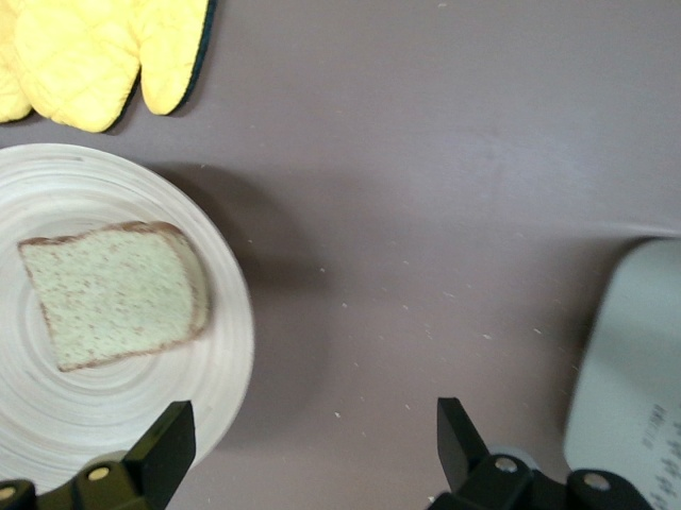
Prompt: If you measured from the camera, would the toaster @ (632, 372) or the bread @ (113, 307) be closer? Tell me briefly.
Response: Going with the toaster.

Prompt: To pick up the bread @ (113, 307), how wide is it across? Tell me briefly.
Response: About 14.3 cm across.

